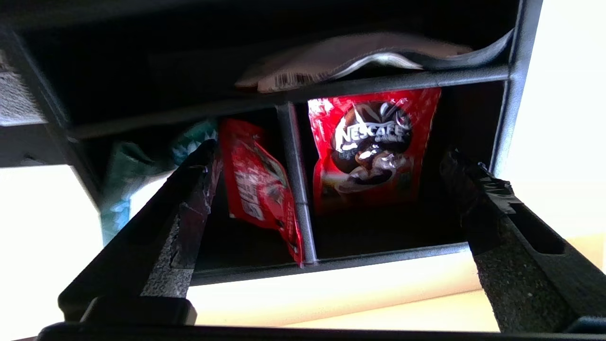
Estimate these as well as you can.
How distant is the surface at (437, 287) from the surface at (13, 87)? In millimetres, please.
405mm
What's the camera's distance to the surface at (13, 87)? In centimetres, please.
14.8cm
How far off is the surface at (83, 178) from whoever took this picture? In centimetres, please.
11.5cm
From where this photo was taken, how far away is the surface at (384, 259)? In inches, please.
5.2in
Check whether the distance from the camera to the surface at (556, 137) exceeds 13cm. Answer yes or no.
yes
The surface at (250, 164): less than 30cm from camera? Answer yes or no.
yes
